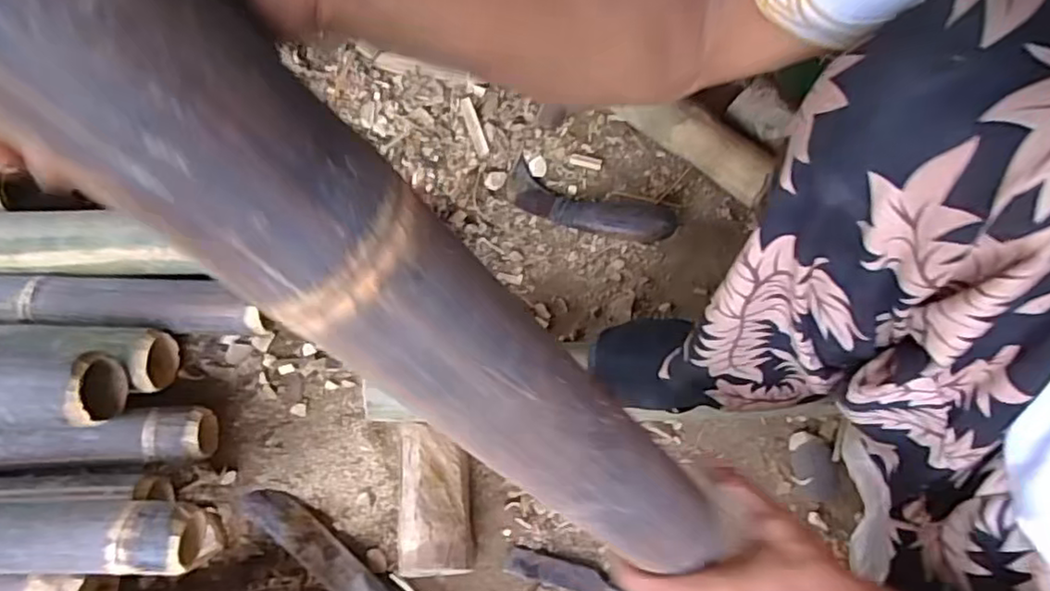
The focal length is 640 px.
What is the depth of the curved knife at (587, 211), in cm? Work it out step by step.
Edge pixels: (508, 177), (674, 233)
Physical size parallel to the image plane ~ 21.3 cm
Size in the image = sqrt((674 - 508)**2 + (233 - 177)**2) = 175 px
Distance from the camera = focal length * physical size / size in the image = 640 * 21.3 / 175 = 77.9 cm
